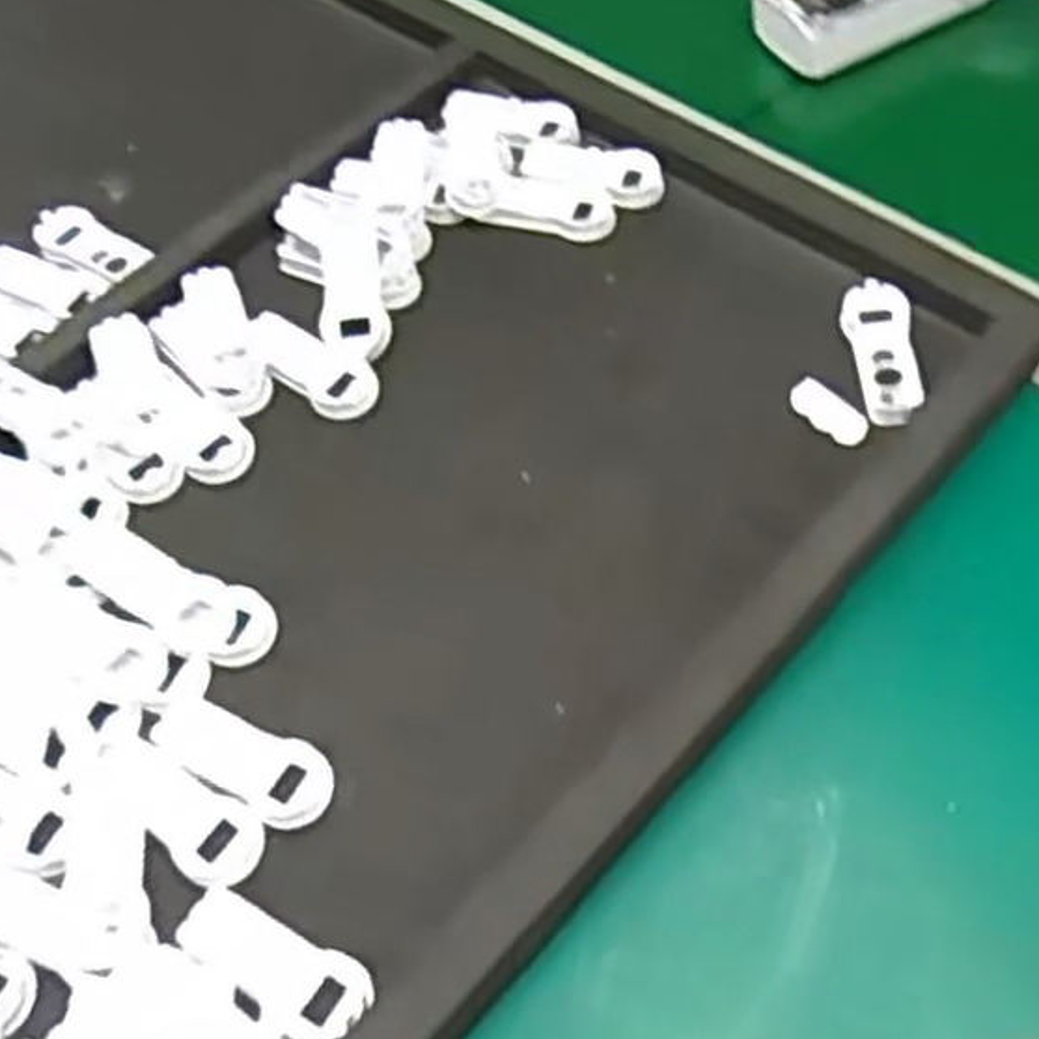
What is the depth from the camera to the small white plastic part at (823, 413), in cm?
46.3
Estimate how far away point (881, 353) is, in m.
0.47
